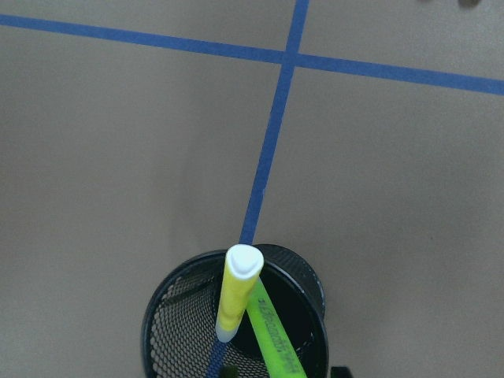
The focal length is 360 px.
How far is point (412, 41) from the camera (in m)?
0.255
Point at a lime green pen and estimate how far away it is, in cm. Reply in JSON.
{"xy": [272, 330], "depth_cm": 17.6}
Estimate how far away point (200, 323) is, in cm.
22.0
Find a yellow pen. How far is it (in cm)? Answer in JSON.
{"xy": [233, 294], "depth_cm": 17.2}
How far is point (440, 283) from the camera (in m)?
0.238
